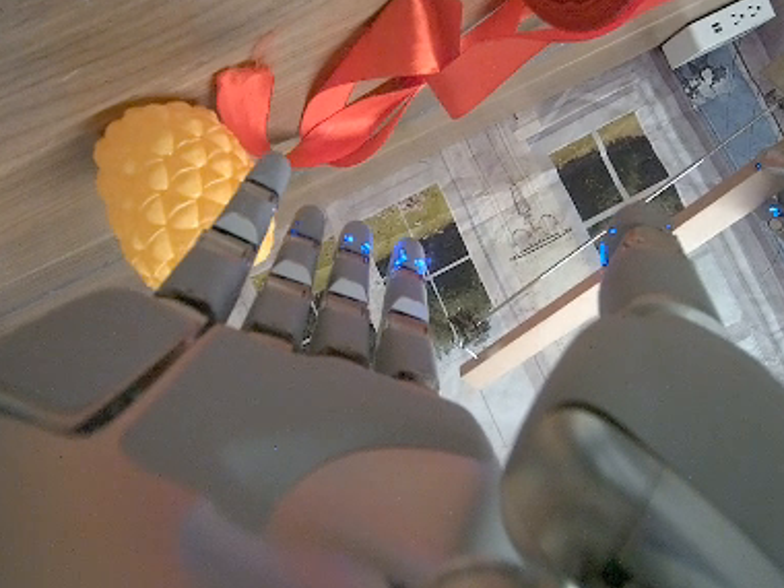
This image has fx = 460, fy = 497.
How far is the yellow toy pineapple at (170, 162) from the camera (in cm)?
23.6
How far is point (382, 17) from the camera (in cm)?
27.0
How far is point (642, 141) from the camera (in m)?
0.78
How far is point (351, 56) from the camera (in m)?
0.29
